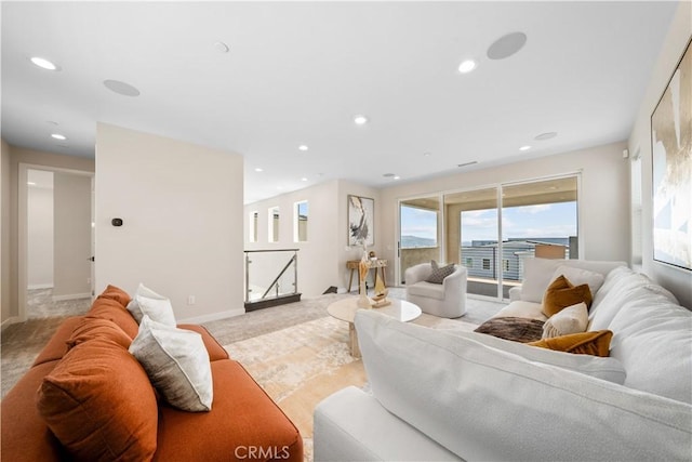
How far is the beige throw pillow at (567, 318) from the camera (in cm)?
142.4
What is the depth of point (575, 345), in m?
0.892
